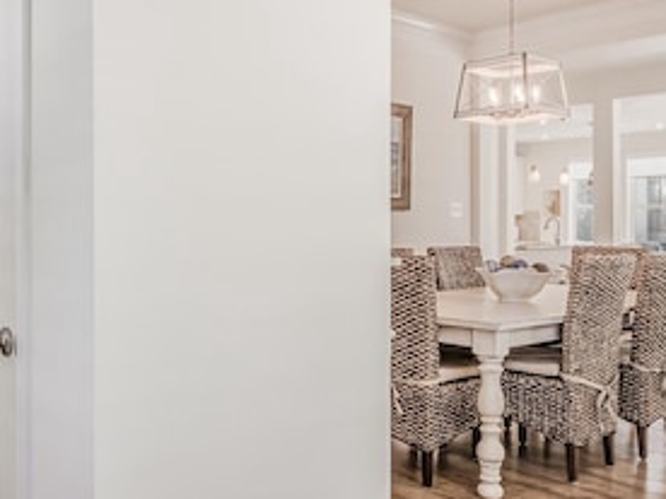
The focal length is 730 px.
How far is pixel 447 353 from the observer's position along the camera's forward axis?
4224mm

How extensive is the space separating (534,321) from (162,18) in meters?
2.47

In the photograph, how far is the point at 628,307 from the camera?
4186 millimetres

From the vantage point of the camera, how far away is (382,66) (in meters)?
1.84

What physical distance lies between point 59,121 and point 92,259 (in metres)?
0.29

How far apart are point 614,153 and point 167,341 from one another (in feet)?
22.1

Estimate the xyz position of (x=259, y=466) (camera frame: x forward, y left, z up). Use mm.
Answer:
(1527, 161, -458)

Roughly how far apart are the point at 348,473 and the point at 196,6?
3.61 feet

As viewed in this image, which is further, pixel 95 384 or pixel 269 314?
pixel 269 314

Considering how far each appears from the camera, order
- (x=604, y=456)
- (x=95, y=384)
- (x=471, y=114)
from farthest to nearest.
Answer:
(x=471, y=114), (x=604, y=456), (x=95, y=384)

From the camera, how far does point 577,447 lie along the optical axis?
365 cm

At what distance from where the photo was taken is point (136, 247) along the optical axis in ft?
4.26

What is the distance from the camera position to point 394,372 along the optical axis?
337 cm

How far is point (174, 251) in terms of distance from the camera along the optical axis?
136cm

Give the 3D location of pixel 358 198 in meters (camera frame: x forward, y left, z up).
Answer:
(1.78, -0.05, 0.12)

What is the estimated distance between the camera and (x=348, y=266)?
175 cm

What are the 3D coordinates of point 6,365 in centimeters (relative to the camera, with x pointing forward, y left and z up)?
(154, 73, -26)

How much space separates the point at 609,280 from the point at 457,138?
3368 mm

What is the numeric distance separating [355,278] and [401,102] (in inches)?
173

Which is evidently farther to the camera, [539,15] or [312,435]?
[539,15]

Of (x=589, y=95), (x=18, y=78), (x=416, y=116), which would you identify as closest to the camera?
(x=18, y=78)

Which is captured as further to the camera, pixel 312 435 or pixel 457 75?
pixel 457 75

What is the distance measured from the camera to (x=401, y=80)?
19.7 ft
